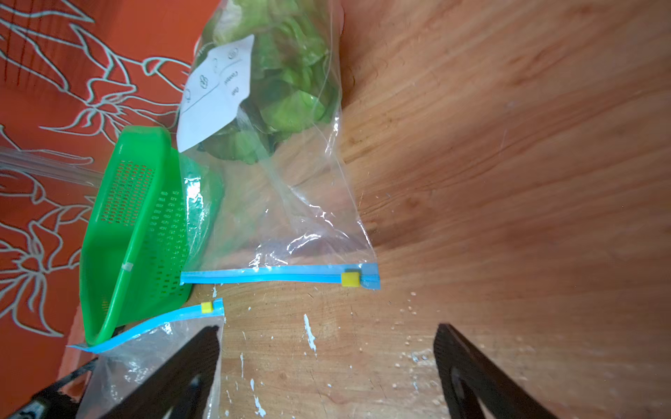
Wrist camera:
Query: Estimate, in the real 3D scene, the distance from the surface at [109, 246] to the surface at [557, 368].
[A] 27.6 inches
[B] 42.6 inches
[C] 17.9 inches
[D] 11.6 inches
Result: A
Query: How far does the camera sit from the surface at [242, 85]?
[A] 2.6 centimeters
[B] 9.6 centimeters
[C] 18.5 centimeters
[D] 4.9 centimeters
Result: C
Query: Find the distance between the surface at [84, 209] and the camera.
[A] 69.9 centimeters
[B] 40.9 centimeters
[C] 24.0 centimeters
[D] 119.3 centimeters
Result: A
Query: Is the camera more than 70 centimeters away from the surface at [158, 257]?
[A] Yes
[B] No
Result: B
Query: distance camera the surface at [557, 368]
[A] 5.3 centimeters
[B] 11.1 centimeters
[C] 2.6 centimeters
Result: B
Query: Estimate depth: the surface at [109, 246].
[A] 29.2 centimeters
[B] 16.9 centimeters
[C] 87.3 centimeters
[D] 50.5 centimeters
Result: D
